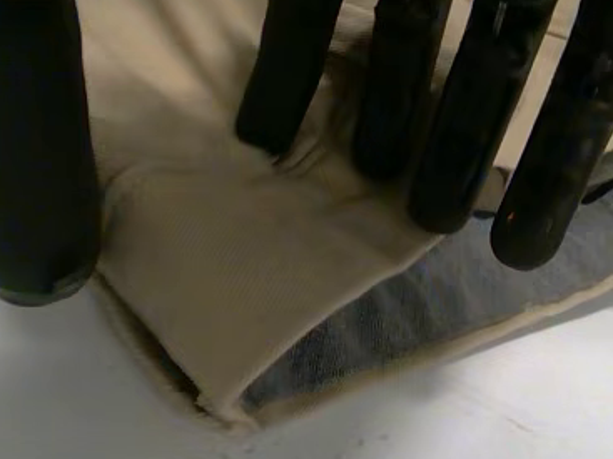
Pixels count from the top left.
Quick check: how far is point (89, 317) from point (59, 451)? Measure in inches. No need to be exact. Leave out the unit.
Answer:
1
Give the depth of point (119, 378) relative to the camera. Measure in inches. No need to be exact. Leave out the unit.
Answer:
5
camera to point (59, 451) distance pls
Measure in inches. No need to be exact. Leave out the unit.
Answer:
4
What's the z-distance of point (89, 317) from the camera? Measure in inches. No need to be exact. Leave out the unit.
Answer:
5
Judging from the image, how far is point (5, 454) from point (92, 327)? Measure in inches. No need to be exact. Leave out the unit.
Answer:
1
If I'm looking through this camera, how far away is point (92, 327)? Measure in inches. No need to be exact. Leave out the unit.
Answer:
5
camera to point (25, 383) distance pls
Measure in inches. No need to be exact. Leave out the unit.
Answer:
4
Work out how far point (5, 454) is from the camera's viewpoint. Measure in inches. No need to be exact. Leave out the unit.
Answer:
4
